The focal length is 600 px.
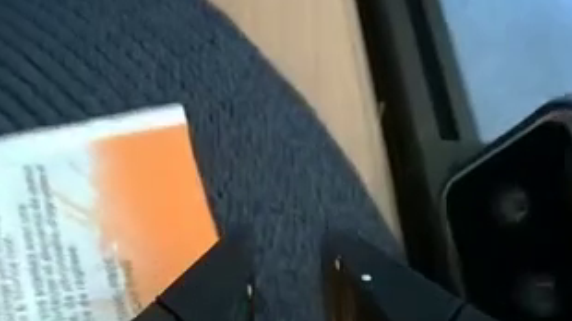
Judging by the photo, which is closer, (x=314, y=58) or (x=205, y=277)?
(x=205, y=277)

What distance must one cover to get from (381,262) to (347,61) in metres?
0.104

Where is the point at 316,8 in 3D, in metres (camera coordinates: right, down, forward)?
(0.009, -0.048, 0.190)

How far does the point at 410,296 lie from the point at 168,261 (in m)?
0.066

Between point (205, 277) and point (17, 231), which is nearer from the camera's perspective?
point (205, 277)

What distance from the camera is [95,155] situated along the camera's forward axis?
0.449 feet

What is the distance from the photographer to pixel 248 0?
0.604ft

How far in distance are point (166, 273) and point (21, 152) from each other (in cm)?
4.5

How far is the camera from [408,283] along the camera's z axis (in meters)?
0.084

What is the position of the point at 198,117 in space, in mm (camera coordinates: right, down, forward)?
(-23, -11, 150)

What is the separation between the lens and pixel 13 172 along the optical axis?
13.1 centimetres

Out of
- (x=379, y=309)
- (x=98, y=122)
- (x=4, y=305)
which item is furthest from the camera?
(x=98, y=122)

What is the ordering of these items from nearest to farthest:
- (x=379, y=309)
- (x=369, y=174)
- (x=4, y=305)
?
(x=379, y=309) < (x=4, y=305) < (x=369, y=174)

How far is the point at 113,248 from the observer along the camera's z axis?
5.06 inches

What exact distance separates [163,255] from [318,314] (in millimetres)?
50

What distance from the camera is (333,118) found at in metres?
0.172

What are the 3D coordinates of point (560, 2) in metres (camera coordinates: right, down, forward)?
(0.667, -0.389, 1.548)

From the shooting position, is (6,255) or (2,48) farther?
(2,48)

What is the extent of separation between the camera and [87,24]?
15.6 cm

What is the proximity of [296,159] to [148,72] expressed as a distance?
0.146 feet

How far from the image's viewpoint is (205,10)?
0.168m

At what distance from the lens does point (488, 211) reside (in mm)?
132
